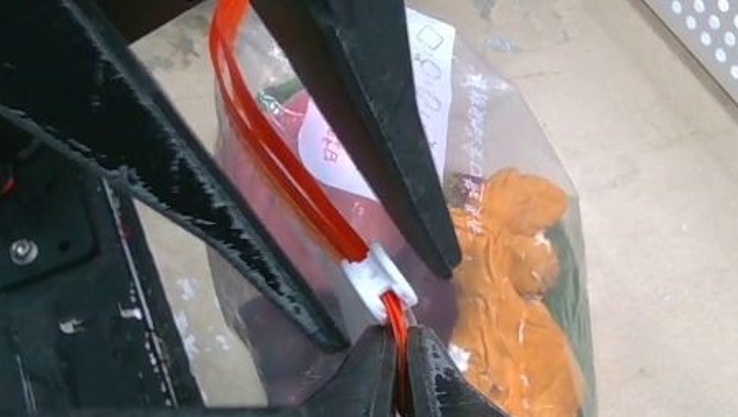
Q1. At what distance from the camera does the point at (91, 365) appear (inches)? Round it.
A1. approx. 15 inches

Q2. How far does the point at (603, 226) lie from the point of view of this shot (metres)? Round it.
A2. approx. 0.40 metres

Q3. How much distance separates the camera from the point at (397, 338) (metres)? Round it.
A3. approx. 0.13 metres

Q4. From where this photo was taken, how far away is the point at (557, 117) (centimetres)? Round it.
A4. approx. 43 centimetres

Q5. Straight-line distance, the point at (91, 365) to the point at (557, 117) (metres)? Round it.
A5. approx. 0.30 metres

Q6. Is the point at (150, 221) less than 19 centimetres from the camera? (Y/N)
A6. N

